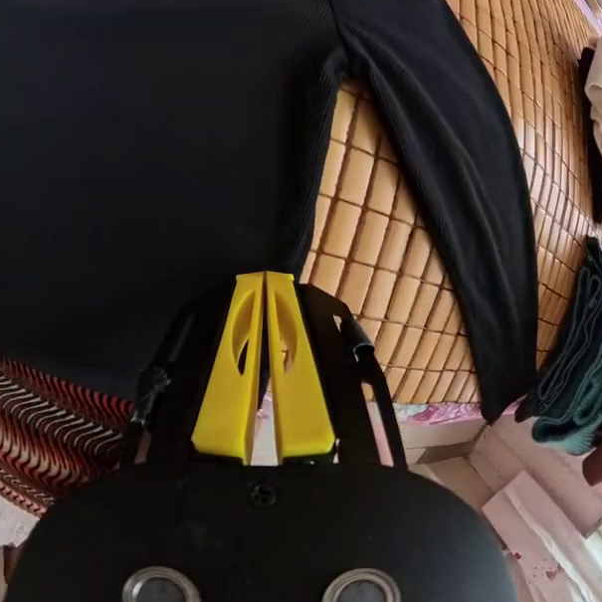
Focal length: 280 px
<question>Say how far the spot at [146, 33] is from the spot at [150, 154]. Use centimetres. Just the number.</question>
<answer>9.8</answer>
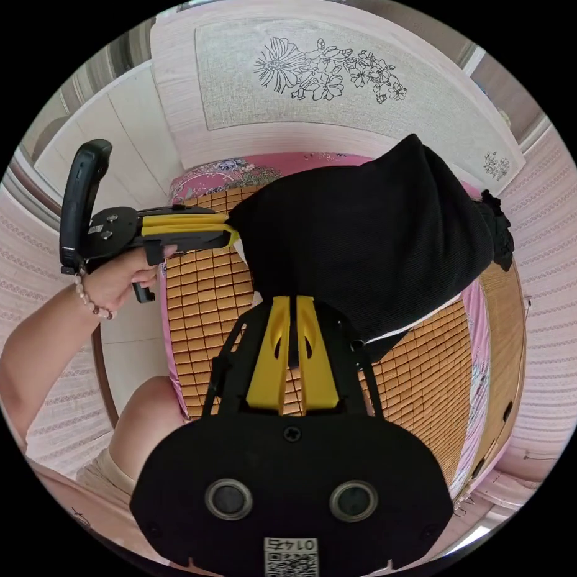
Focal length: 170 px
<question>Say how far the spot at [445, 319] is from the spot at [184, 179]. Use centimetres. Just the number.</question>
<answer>91.6</answer>
